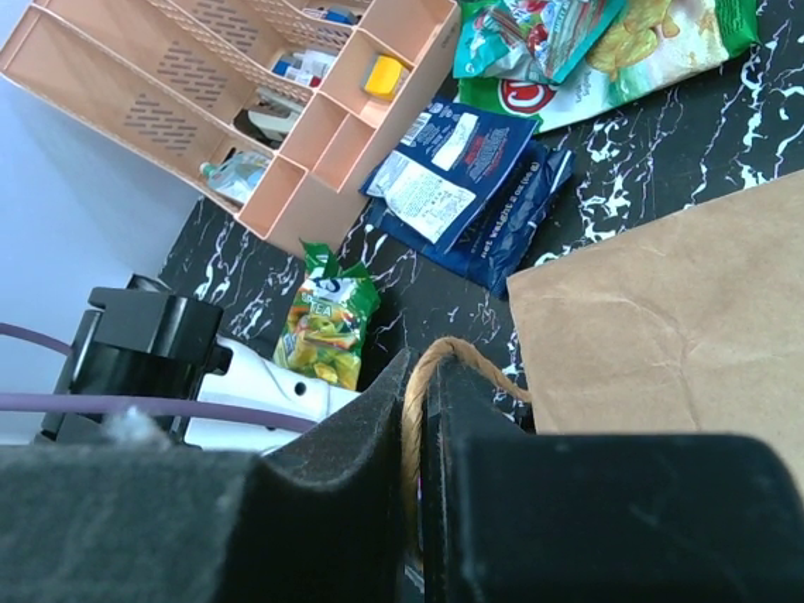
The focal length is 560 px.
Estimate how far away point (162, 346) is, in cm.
24.9
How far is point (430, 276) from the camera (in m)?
0.544
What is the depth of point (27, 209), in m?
0.693
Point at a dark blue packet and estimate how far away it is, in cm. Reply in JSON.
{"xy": [459, 153], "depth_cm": 53.5}
